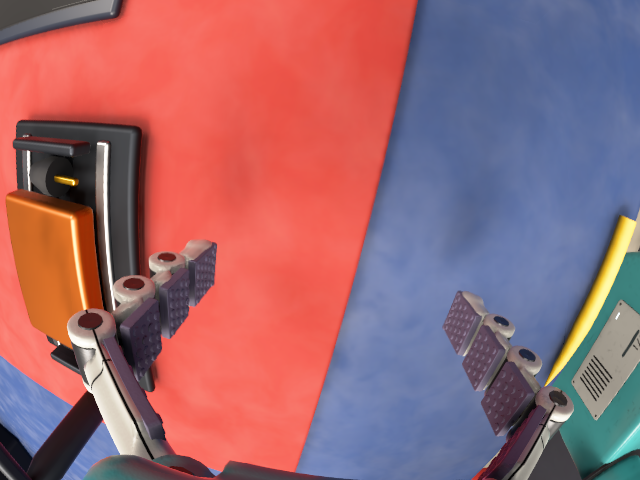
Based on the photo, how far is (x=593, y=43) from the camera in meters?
0.13

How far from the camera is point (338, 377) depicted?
22.7 centimetres

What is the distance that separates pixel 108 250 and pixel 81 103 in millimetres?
106

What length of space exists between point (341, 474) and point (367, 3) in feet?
1.33

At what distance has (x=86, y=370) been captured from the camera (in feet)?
0.21

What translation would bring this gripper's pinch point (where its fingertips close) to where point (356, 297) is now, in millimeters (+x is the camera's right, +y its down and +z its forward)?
(16, 14, 54)

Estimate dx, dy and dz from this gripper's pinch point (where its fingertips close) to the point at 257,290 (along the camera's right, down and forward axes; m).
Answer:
(-0.047, 0.009, 0.050)

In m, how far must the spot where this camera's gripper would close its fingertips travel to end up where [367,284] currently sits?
0.06

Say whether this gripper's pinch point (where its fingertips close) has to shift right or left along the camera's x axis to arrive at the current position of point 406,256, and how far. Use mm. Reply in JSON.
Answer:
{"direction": "right", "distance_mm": 45}

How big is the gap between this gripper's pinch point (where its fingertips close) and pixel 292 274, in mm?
50

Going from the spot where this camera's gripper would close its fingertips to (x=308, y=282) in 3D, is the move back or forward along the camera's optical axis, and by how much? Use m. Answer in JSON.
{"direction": "forward", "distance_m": 0.044}

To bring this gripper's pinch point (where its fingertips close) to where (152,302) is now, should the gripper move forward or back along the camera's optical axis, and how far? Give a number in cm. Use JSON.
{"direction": "back", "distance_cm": 5.8}

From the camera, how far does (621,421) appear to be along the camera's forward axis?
10.36 inches

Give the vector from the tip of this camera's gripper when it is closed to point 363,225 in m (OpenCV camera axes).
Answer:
(0.017, -0.031, 0.029)

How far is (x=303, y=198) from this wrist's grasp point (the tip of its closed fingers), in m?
0.06

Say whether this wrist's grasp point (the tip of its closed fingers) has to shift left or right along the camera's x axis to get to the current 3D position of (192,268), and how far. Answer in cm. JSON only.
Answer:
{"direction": "left", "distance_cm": 5.9}

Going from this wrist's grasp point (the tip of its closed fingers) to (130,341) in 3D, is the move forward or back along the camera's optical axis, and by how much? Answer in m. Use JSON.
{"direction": "back", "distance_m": 0.071}

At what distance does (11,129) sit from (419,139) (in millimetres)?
328

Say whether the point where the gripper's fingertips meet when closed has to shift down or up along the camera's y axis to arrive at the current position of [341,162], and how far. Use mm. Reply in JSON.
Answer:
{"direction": "up", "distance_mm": 64}

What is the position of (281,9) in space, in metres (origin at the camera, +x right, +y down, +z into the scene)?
(-0.021, -0.123, 0.139)
